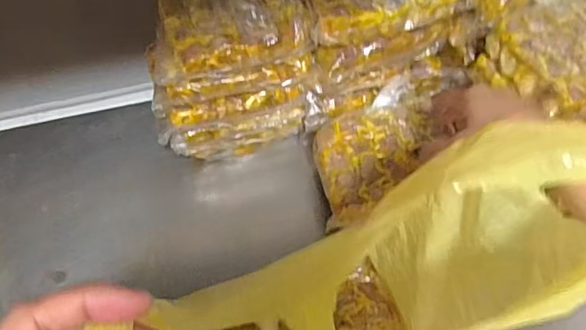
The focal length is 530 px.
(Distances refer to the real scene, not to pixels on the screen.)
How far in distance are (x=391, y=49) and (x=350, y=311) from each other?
0.27 m

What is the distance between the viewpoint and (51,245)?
571 millimetres

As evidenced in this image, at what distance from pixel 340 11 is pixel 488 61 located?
162 mm

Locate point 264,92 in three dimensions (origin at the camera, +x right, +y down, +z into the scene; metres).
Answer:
(-0.032, -0.075, 0.561)

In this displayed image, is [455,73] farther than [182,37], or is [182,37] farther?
[455,73]

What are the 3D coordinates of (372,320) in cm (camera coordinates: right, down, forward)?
(7.5, 15.0, 51.6)

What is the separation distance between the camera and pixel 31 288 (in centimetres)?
52.4

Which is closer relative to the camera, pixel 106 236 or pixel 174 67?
pixel 174 67

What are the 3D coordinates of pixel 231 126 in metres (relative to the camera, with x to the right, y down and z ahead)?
(-0.071, -0.043, 0.599)

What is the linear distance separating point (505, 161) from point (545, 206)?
57 mm

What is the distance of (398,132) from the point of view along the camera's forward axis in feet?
1.92

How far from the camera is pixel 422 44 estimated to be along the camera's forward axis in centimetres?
57.7

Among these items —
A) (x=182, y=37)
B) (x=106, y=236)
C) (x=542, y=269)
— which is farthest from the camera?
(x=106, y=236)

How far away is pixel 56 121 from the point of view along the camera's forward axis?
0.64 meters

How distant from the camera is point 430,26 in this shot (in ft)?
1.85

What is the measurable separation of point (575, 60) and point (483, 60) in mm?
80

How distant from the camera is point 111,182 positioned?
0.60m

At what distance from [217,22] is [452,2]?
23.3cm

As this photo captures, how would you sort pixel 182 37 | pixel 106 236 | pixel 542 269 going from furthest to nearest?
1. pixel 106 236
2. pixel 182 37
3. pixel 542 269

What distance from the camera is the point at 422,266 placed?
43.1 centimetres

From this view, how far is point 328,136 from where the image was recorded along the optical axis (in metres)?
0.58

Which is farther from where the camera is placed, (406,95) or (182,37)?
(406,95)

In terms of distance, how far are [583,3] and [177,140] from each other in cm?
42.5
